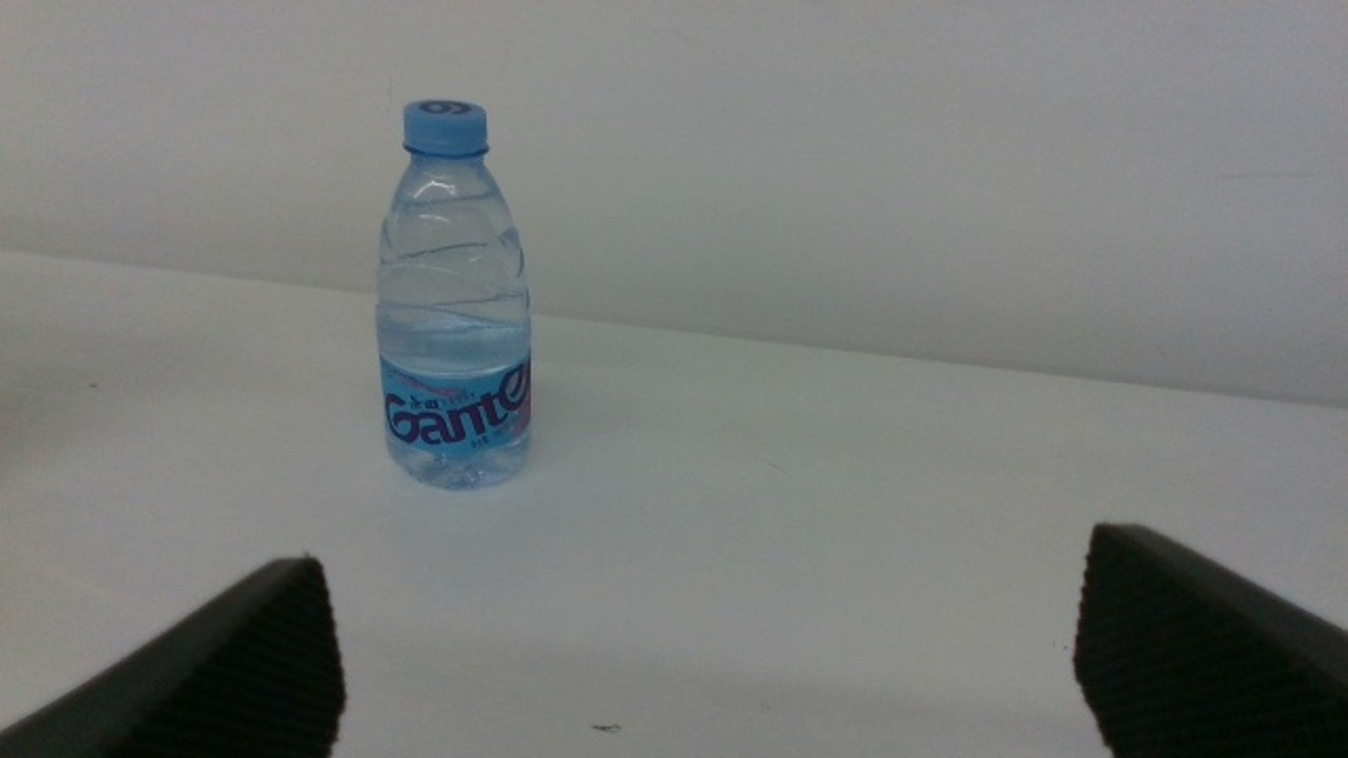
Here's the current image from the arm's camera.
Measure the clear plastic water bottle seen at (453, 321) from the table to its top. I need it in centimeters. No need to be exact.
16
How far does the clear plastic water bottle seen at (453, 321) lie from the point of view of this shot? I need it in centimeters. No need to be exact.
39
